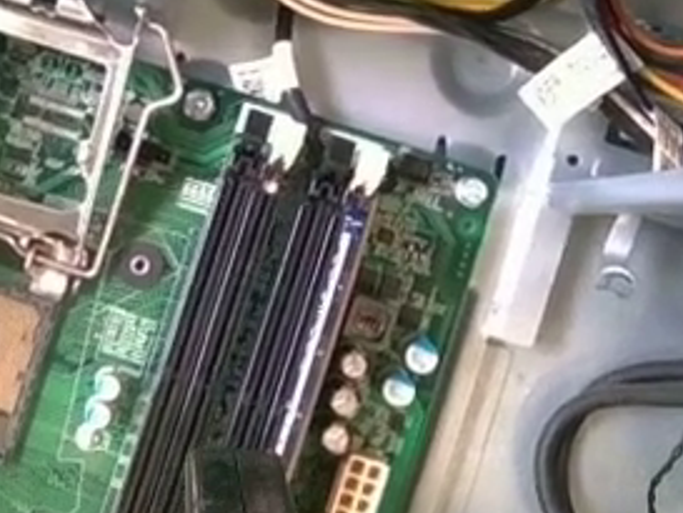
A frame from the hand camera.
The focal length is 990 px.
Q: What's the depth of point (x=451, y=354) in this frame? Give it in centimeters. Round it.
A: 27 cm from the camera.
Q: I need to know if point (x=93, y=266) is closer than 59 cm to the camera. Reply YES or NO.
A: YES.
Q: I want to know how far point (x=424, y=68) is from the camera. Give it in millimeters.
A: Close to 269 mm.
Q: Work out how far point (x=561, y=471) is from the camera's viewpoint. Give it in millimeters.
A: The depth is 277 mm.
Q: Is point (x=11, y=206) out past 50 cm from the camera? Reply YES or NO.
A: NO.
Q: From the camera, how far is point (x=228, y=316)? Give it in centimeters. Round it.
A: Depth: 25 cm.
